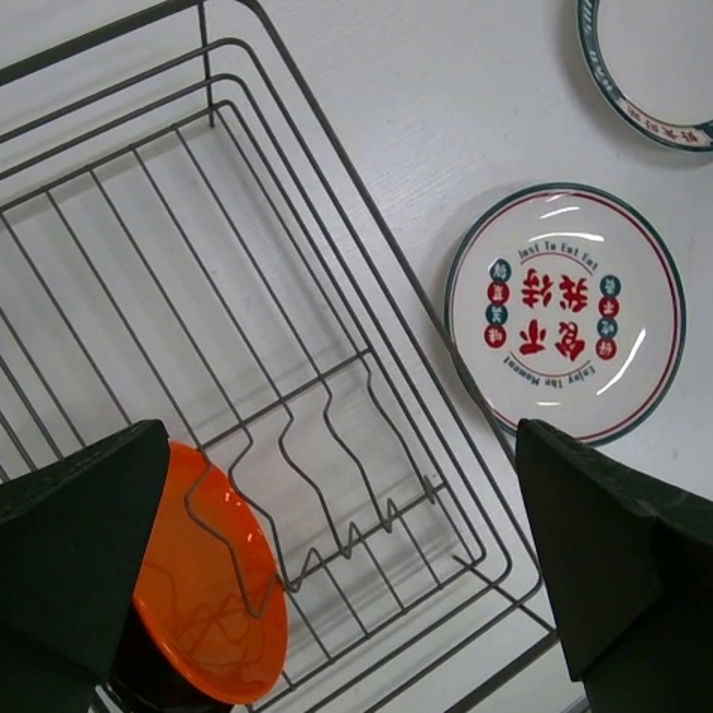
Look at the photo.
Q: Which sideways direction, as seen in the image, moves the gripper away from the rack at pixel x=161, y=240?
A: right
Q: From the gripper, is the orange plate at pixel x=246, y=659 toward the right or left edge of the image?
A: left
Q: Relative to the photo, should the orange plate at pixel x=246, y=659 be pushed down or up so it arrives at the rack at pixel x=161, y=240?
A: up
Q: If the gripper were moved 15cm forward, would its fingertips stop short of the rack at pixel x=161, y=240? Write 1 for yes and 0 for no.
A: 1
